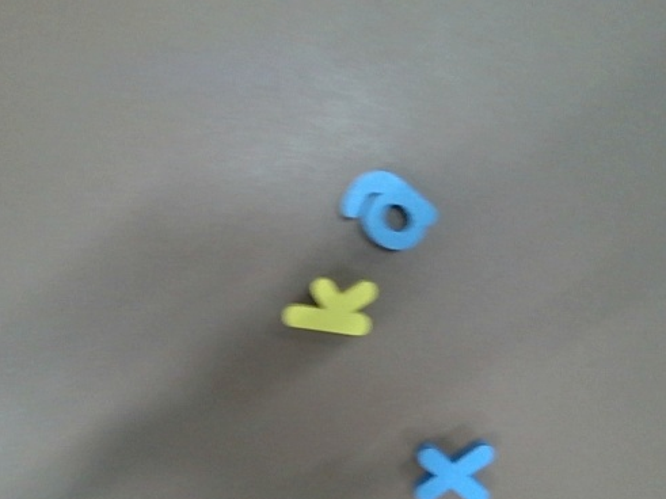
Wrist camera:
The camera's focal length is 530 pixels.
With y measured upward from the image's bottom edge, is the y of the blue cross less than the y of the blue letter?
=> Yes
If someone viewed this photo upside down, would the blue letter look higher than the blue cross to them?
=> No
